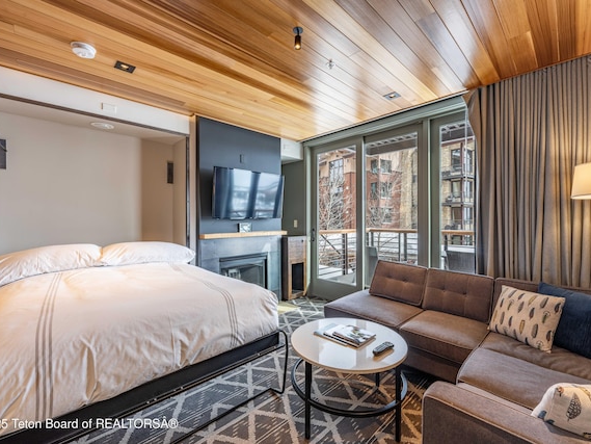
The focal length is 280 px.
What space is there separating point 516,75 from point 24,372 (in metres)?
3.87

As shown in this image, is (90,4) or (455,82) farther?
(455,82)

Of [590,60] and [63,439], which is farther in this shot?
[590,60]

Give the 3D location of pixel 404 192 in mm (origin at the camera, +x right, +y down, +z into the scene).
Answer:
(1389, -369, 3586)

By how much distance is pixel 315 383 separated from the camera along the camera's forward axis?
229 cm

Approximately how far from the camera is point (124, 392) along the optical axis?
1466mm

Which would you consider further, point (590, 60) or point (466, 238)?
point (466, 238)

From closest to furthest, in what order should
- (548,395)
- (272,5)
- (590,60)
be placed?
(548,395) < (272,5) < (590,60)

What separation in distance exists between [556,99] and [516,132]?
0.34 meters

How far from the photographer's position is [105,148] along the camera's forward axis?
353 centimetres

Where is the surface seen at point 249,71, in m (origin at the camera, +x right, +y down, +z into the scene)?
(-0.39, -1.30, 2.47)

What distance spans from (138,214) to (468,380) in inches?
154

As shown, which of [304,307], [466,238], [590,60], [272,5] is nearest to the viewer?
[272,5]

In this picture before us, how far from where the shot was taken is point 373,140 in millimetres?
3947

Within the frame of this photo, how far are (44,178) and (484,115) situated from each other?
4570 millimetres

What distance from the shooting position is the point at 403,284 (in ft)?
9.52

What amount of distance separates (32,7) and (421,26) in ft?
7.86

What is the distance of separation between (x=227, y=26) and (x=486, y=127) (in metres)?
2.47

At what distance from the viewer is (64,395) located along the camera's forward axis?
128 cm

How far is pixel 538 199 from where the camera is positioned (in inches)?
94.3

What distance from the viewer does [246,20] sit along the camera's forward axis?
1820 millimetres

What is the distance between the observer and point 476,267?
2.79 metres

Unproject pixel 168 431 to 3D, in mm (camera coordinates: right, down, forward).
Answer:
(-787, 1299, 1792)
